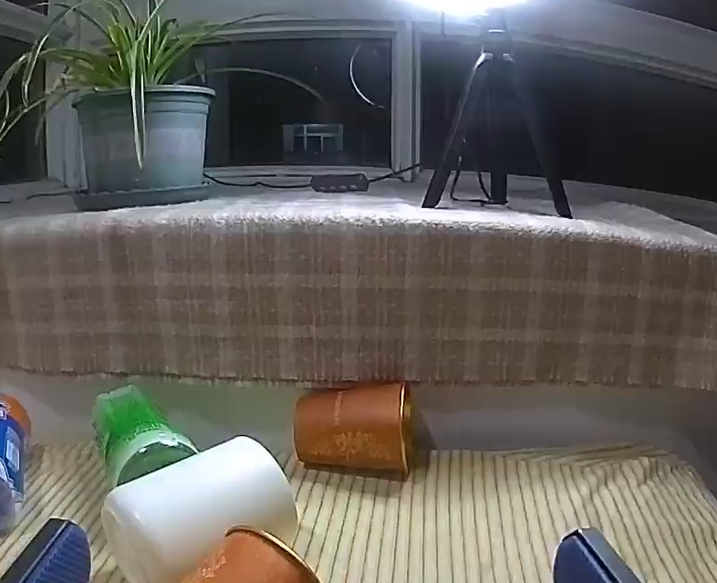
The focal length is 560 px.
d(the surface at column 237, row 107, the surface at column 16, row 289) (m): 0.857
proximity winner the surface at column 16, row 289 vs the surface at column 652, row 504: surface at column 652, row 504
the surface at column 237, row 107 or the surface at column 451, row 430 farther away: surface at column 237, row 107
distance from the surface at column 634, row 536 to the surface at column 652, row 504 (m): 0.047
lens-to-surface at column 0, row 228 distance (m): 0.417
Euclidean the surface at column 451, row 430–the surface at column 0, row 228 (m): 0.427
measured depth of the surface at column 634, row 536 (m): 0.323
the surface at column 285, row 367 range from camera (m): 0.436
